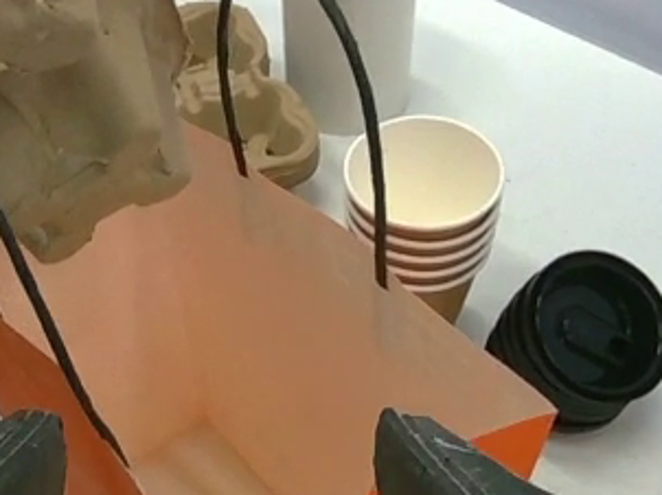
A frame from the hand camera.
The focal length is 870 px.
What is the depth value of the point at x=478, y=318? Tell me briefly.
I'd say 24 inches.
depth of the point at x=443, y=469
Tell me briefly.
4 inches, roughly.
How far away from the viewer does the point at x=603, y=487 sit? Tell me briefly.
I'd estimate 21 inches.
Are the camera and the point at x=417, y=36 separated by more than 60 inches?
Nope
